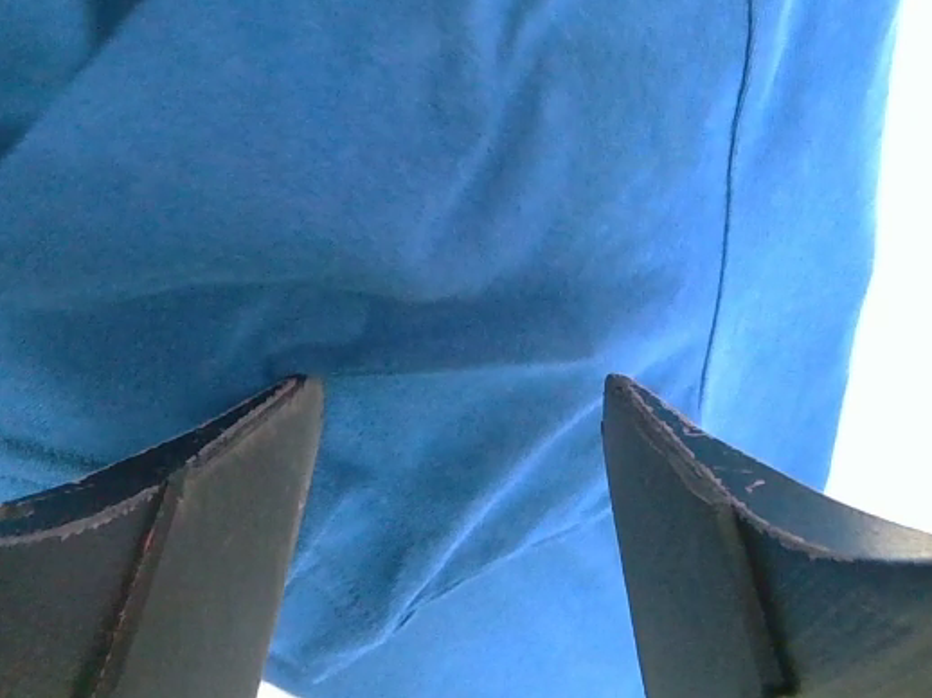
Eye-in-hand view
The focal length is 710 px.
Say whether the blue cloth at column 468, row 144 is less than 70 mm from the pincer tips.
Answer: yep
